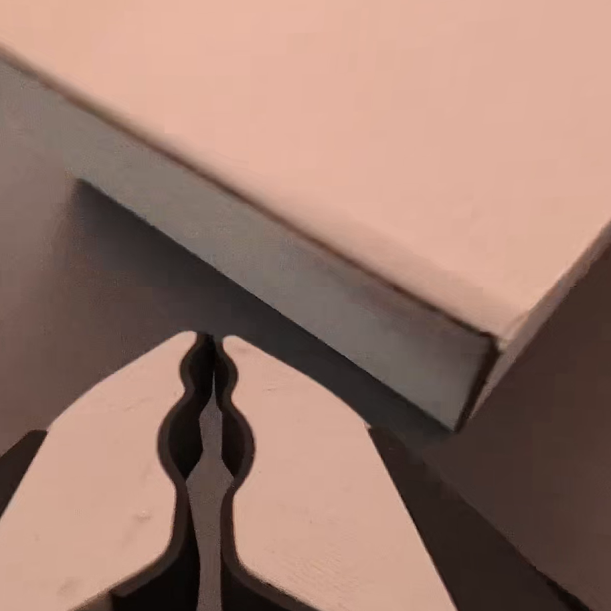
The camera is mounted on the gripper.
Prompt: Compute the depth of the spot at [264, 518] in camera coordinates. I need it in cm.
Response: Looks like 7.5 cm.

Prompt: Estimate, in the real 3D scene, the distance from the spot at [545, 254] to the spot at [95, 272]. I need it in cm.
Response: Estimated: 21.4 cm.

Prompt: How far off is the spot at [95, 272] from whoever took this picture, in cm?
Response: The camera is 26.5 cm from the spot at [95, 272].

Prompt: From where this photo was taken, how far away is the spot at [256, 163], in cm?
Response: Approximately 13.8 cm.

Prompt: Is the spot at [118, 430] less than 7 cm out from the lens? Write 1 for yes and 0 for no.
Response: 0

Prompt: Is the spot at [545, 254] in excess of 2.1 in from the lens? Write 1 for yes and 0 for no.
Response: 1

